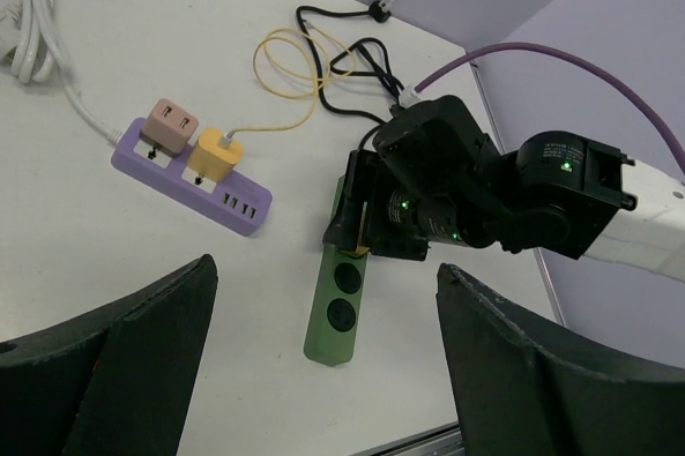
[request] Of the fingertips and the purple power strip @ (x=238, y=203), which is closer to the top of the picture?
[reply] The purple power strip @ (x=238, y=203) is closer to the top edge than the fingertips.
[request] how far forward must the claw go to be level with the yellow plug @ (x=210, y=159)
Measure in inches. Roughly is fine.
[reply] Roughly 9 in.
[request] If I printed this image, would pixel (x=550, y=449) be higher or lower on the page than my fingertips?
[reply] In the image, pixel (x=550, y=449) appears lower than the fingertips.
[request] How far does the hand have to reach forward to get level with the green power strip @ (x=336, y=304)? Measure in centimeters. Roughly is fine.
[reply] Approximately 16 cm.
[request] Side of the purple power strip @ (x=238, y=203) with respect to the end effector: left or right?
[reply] It's left for the purple power strip @ (x=238, y=203).
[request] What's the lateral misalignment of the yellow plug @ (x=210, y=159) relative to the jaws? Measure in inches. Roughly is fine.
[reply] My estimate is 5 in to the left.
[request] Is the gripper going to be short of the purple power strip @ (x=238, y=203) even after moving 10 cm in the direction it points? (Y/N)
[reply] Y
